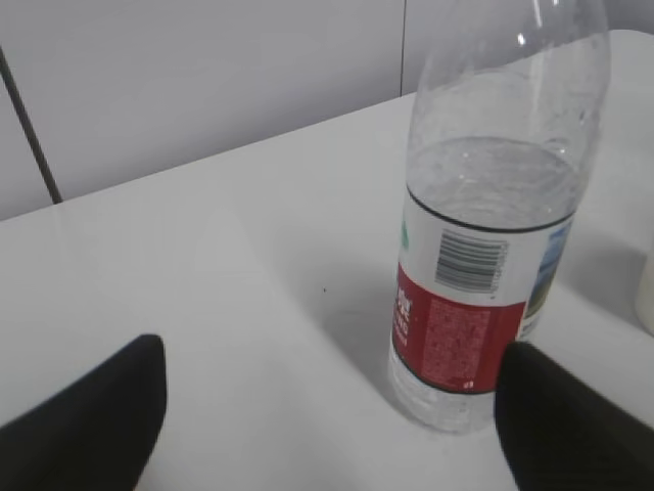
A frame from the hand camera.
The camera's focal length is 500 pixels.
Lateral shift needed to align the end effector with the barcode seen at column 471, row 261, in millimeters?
Maybe 47 millimeters to the right.
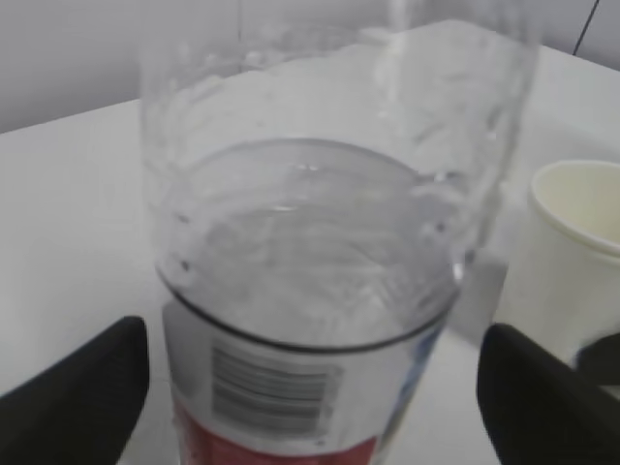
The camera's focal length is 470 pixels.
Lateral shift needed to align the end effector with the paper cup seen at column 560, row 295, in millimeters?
Maybe 95 millimeters to the right.
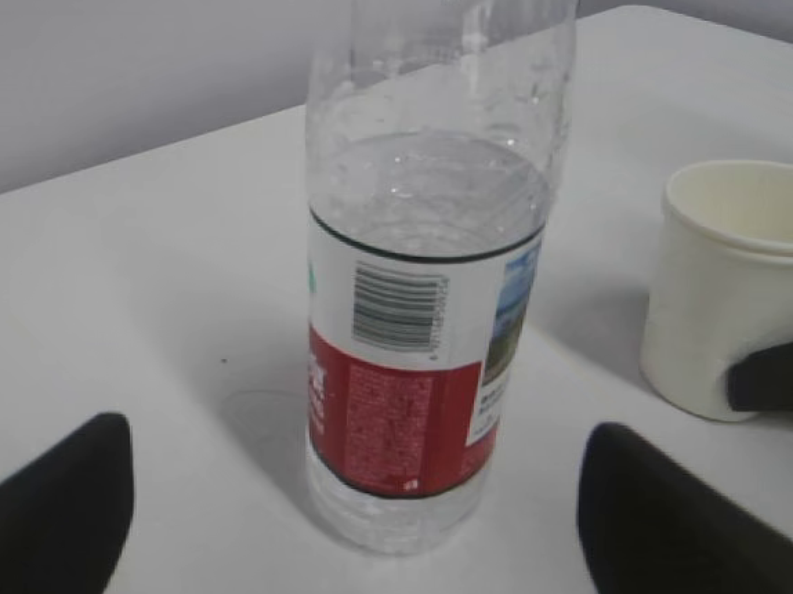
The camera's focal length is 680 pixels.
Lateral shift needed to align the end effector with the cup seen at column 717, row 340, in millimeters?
Maybe 134 millimeters to the right.
